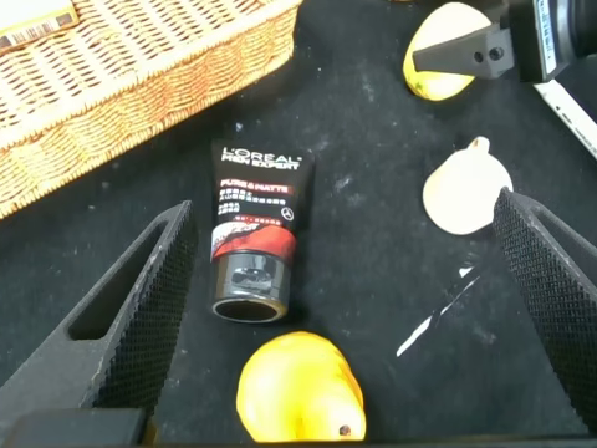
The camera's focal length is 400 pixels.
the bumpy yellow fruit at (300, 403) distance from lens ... 19.2 cm
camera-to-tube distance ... 27.4 cm
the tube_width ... 5.1 cm
